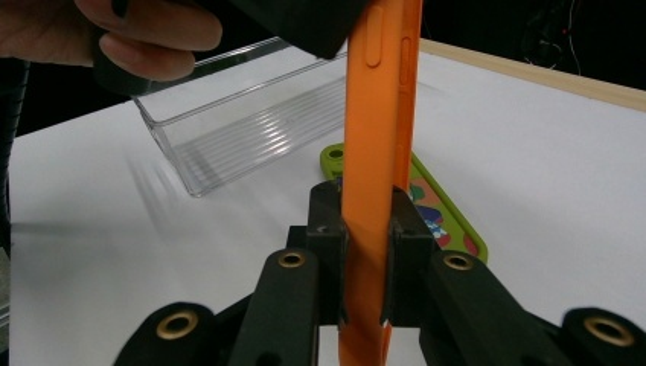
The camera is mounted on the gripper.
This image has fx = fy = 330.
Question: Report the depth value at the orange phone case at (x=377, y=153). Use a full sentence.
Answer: The estimated depth of the orange phone case at (x=377, y=153) from the camera is 2.9 inches.

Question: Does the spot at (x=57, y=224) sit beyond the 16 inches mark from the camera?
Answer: no

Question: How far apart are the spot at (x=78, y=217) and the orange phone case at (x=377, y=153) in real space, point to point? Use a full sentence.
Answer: The real-world distance between the spot at (x=78, y=217) and the orange phone case at (x=377, y=153) is approximately 11.9 inches.

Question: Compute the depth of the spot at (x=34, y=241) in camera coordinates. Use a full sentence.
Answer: The range from the camera to the spot at (x=34, y=241) is 10.3 inches.

